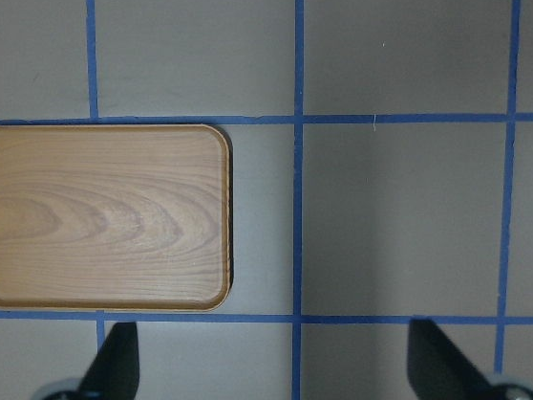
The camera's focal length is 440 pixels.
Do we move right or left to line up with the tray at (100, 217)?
left
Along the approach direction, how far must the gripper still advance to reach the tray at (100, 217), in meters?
0.373 m
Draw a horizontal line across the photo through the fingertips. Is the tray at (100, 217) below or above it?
above
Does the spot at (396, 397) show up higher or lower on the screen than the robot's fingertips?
lower
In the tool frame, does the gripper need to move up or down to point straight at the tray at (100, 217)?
down
